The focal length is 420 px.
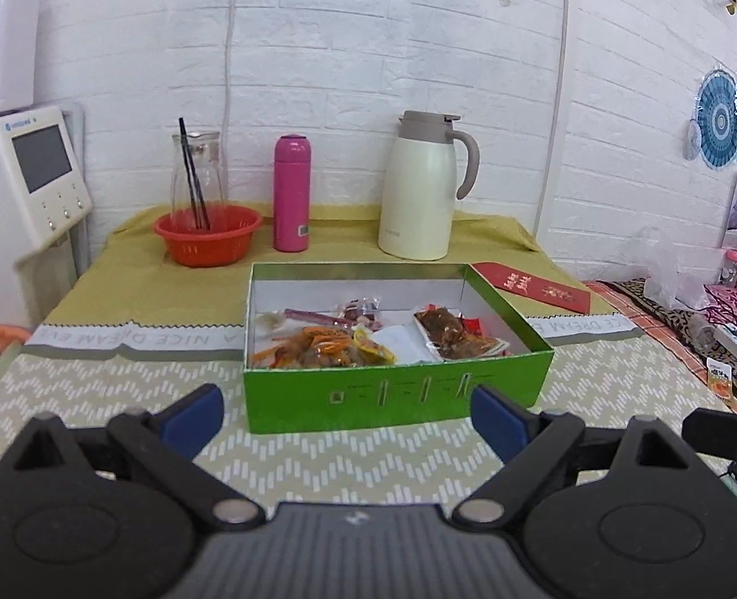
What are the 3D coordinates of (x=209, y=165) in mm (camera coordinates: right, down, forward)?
(-247, -209, 598)

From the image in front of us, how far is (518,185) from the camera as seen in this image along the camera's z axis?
0.845 metres

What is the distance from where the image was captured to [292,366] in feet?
1.201

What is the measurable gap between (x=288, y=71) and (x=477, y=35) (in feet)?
1.225

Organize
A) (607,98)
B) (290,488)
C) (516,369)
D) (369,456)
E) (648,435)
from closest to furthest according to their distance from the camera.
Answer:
(648,435), (290,488), (369,456), (516,369), (607,98)

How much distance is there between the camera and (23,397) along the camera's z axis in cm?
30.8

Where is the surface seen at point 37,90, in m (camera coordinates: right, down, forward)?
(-0.641, -0.400, 0.542)

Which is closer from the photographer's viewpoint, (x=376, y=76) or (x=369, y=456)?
(x=369, y=456)

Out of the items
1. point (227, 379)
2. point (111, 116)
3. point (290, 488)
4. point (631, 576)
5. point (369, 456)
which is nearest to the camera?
point (631, 576)

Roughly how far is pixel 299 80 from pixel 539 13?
1.722ft

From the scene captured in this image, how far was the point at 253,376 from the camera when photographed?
305mm

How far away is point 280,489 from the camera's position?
287 millimetres

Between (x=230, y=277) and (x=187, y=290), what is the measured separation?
0.073 meters

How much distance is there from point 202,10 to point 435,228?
0.585m

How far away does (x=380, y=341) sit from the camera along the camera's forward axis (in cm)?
38.3

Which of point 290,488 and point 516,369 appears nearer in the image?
point 290,488

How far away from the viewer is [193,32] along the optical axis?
1.917 ft

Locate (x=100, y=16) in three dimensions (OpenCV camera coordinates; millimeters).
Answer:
(-492, -518, 518)

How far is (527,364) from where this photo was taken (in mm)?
361

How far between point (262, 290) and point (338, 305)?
97 mm

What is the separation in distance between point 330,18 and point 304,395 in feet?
2.127

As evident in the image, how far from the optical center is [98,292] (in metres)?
0.516

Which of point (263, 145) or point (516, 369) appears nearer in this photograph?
point (516, 369)
